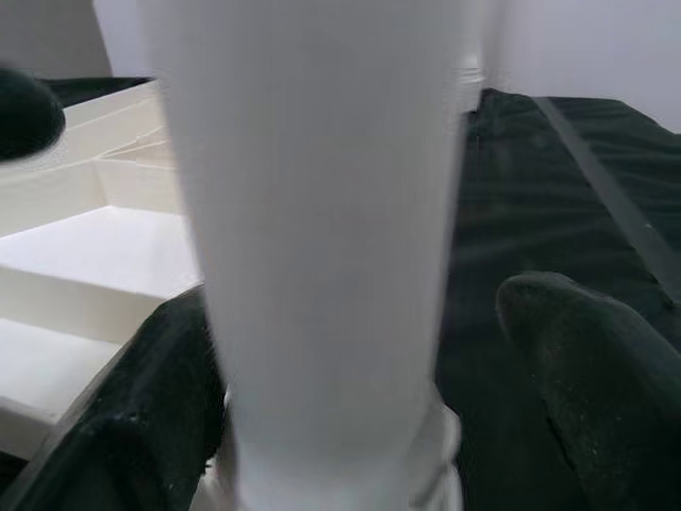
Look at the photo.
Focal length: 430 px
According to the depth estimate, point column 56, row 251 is 0.239 meters from the camera.
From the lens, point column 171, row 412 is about 0.061 meters away.
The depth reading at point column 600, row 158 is 0.366 meters.
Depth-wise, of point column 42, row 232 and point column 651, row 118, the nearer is point column 42, row 232.
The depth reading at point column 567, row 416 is 0.072 meters.
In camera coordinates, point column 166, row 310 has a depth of 0.071 meters.
